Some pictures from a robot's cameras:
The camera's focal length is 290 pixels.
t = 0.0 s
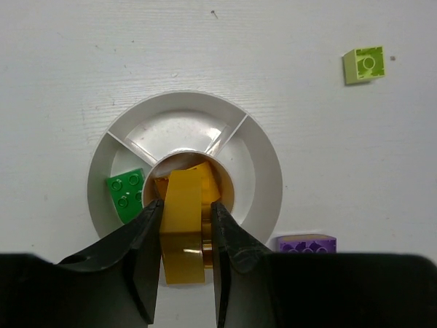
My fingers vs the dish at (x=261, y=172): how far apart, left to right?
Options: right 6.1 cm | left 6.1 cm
right 6.1 cm

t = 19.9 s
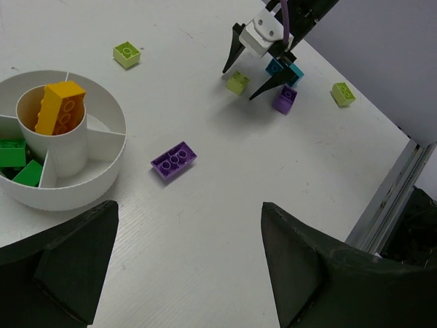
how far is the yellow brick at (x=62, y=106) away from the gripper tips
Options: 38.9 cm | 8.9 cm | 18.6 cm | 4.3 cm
18.6 cm

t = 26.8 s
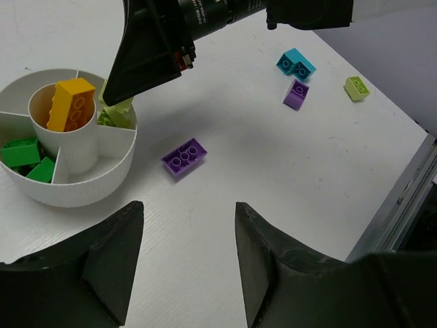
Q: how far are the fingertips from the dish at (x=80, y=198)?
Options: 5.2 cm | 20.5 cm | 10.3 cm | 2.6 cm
20.5 cm

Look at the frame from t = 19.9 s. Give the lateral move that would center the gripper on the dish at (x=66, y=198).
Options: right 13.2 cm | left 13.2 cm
left 13.2 cm

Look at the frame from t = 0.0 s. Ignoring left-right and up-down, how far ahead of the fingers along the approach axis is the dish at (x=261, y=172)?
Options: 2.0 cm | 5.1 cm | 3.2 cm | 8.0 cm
8.0 cm

